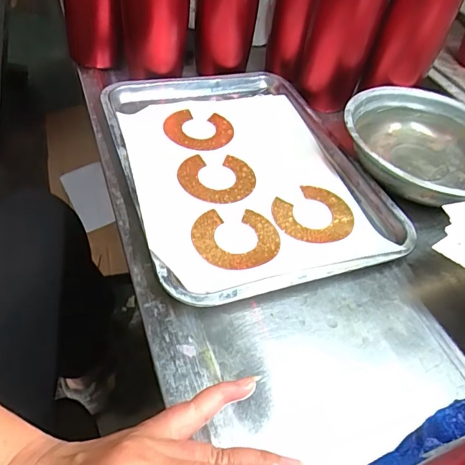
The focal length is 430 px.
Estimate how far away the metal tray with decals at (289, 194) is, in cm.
48.0
